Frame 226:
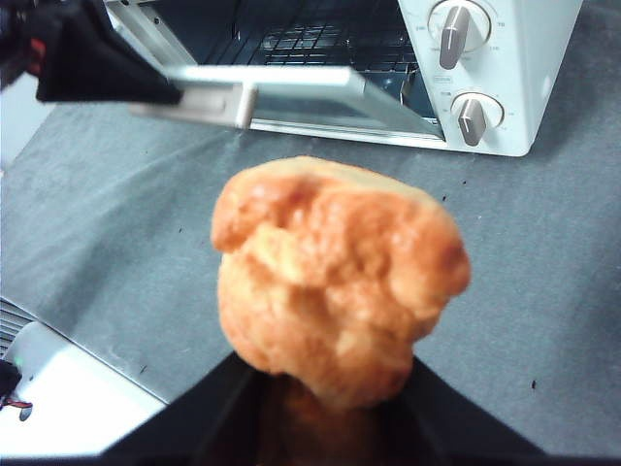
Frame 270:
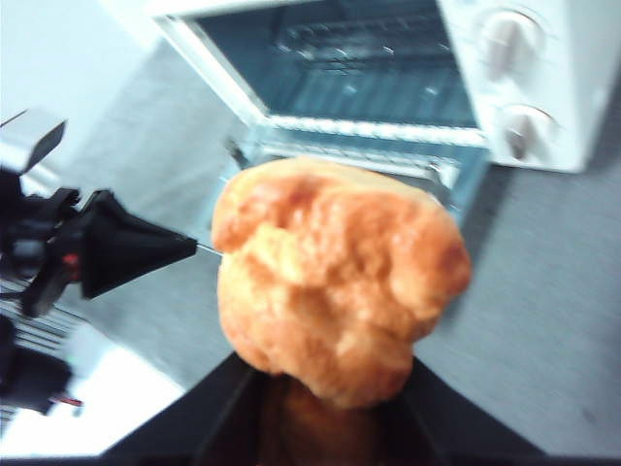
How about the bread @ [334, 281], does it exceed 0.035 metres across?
Yes.
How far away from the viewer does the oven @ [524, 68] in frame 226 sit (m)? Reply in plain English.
Its depth is about 0.272 metres.
